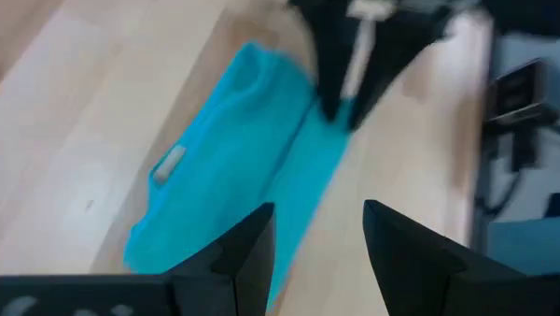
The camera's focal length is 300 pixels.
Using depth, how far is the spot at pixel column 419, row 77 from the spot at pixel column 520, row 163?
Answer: Around 4.2 inches
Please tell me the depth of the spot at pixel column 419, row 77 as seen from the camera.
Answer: Around 9.8 inches
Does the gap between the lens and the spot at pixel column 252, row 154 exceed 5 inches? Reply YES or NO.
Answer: YES
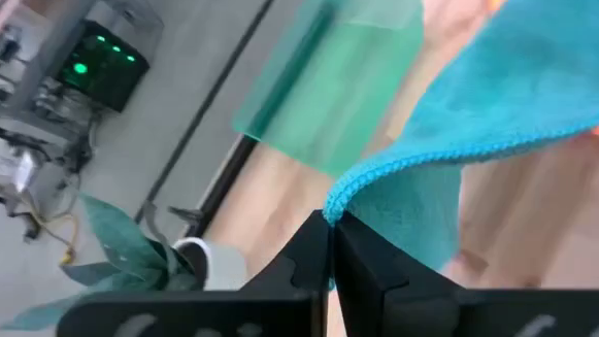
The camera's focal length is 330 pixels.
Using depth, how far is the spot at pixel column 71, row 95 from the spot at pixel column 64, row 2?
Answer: Around 24.3 inches
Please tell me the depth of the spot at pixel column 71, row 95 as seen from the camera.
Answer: Around 93.6 inches
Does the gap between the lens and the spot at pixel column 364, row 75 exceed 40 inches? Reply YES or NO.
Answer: NO
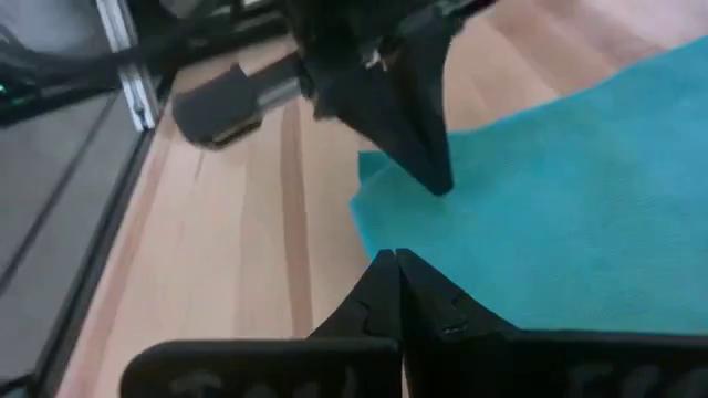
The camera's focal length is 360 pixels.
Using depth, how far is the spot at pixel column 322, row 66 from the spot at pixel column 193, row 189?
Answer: Around 6.1 inches
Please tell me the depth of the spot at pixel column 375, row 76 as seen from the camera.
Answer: Around 6.4 inches
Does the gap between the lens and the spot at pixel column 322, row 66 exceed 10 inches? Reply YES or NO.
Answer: NO
